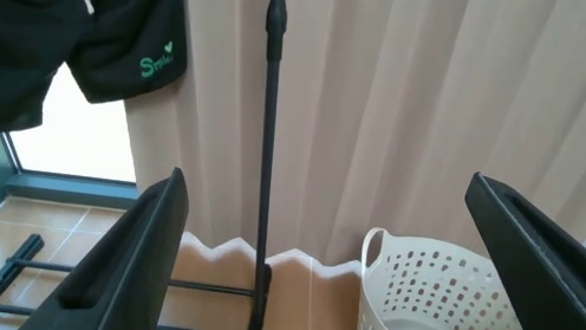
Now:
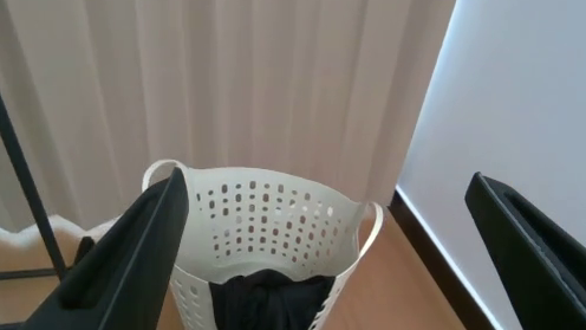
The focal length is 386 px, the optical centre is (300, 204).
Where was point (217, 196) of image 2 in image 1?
[402, 260]
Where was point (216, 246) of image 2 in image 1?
[387, 301]
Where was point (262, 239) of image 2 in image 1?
[428, 303]
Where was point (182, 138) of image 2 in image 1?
[369, 197]
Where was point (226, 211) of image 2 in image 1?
[405, 273]
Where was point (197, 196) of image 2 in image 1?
[388, 258]
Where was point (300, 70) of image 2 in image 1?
[495, 155]
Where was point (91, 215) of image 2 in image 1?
[274, 247]
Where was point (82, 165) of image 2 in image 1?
[281, 206]
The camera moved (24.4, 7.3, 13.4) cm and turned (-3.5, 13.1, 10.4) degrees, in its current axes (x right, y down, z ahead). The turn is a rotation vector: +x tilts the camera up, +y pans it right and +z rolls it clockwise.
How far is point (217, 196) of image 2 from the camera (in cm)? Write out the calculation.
In image 1: (402, 260)
Lens distortion: small
Corrected for the turn = (402, 260) rotated by (3.5, -13.1, -10.4) degrees = (318, 224)
Disparity in x = 318 − 217 = 101 px
Pixels from centre = 318 − 300 = 18 px
Depth = (focal length × move right − pixels from centre × move ahead) ÷ disparity = (386 × 24.4 − 18 × 13.4) ÷ 101 = (9418.4 − 241.2) ÷ 101 = 9177.2 ÷ 101 = 90.9 cm
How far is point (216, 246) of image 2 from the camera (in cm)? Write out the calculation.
In image 1: (387, 301)
Lens distortion: small
Corrected for the turn = (387, 301) rotated by (3.5, -13.1, -10.4) degrees = (310, 265)
Disparity in x = 310 − 216 = 94 px
Pixels from centre = 310 − 300 = 10 px
Depth = (focal length × move right − pixels from centre × move ahead) ÷ disparity = (386 × 24.4 − 10 × 13.4) ÷ 94 = (9418.4 − 134) ÷ 94 = 9284.4 ÷ 94 = 98.8 cm
